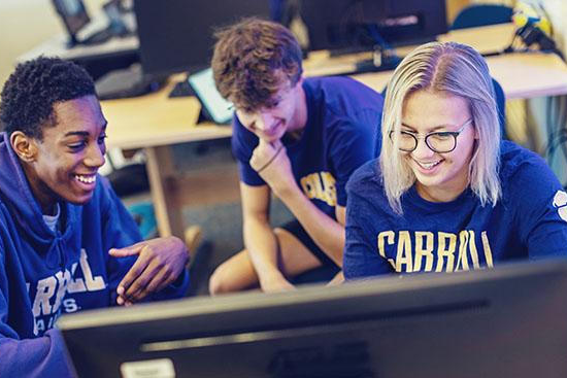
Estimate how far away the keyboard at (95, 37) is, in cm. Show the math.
Edges: (79, 43), (110, 31)
True size ≈ 19.6 cm
Apparent size = √((110 - 79)² + (43 - 31)²) = 33 px
Focal length ≈ 750 px
Distance from the camera = focal length × true size / apparent size = 750 × 19.6 / 33 = 445.5 cm
